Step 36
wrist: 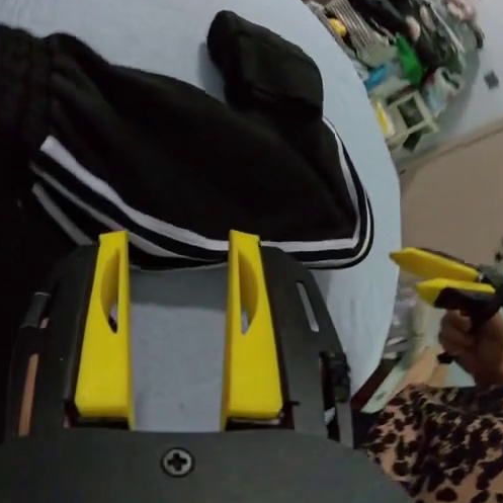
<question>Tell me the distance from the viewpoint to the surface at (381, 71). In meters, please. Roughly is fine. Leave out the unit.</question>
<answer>1.8</answer>
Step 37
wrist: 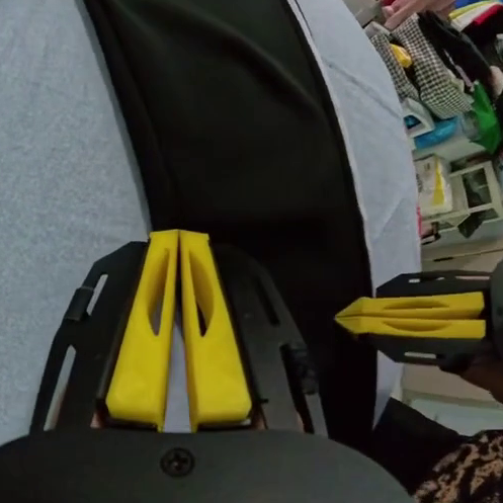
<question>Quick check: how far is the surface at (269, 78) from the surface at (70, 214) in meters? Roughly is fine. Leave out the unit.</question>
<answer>0.2</answer>
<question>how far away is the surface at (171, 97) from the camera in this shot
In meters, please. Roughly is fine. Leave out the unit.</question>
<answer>0.2</answer>
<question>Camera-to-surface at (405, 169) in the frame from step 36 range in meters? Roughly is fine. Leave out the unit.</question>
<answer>2.6</answer>
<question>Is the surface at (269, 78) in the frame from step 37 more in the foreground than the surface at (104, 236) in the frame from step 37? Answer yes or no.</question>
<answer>no</answer>
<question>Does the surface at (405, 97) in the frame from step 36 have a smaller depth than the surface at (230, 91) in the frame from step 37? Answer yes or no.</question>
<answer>no</answer>
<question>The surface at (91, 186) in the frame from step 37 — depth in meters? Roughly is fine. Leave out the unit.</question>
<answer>0.2</answer>
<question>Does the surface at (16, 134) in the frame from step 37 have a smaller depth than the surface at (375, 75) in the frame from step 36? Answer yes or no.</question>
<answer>yes</answer>
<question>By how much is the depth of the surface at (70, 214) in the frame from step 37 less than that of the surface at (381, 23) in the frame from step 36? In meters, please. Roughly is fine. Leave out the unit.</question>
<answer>1.3</answer>
